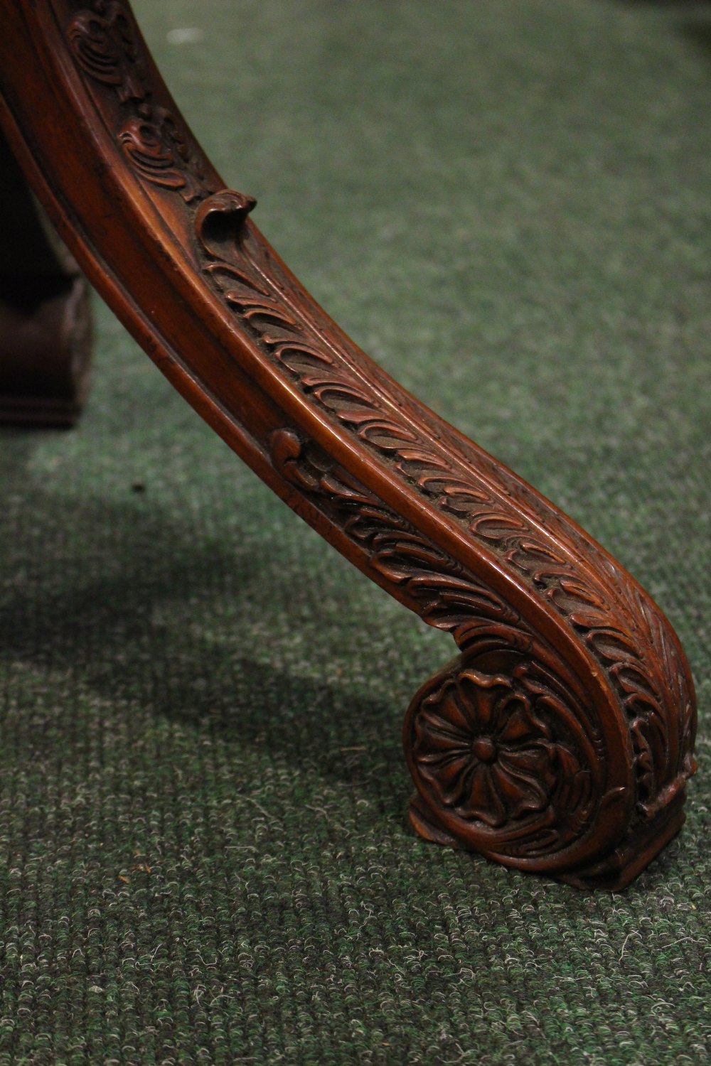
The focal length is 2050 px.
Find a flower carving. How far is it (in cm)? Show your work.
Position in the image: (486, 748)
Opposite edges: (448, 680), (523, 816)
Span in the image = √((523 − 448)² + (816 − 680)²) = 155 px
True span ≈ 4.8 cm
Depth = focal length × true span / span in the image = 2050 × 4.8 / 155 = 63.5 cm
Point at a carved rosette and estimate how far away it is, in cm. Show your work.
Position in the image: (515, 761)
Opposite edges: (431, 680), (600, 844)
Span in the image = √((600 − 431)² + (844 − 680)²) = 235 px
True span ≈ 7.3 cm
Depth = focal length × true span / span in the image = 2050 × 7.3 / 235 = 63.7 cm
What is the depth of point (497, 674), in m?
0.629
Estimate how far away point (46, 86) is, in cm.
63.3
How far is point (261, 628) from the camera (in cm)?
77.7
